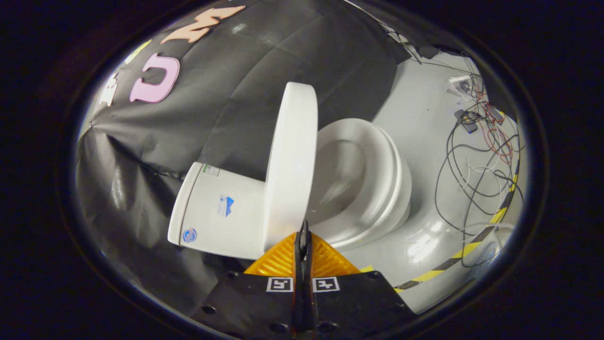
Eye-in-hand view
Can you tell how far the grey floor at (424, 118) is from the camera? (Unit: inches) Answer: 19.1
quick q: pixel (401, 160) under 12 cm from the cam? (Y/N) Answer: N
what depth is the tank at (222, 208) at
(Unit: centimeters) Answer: 40.3
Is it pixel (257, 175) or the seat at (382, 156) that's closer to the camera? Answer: seat at (382, 156)
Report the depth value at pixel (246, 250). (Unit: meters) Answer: 0.360
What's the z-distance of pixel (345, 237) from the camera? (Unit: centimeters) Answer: 23.1
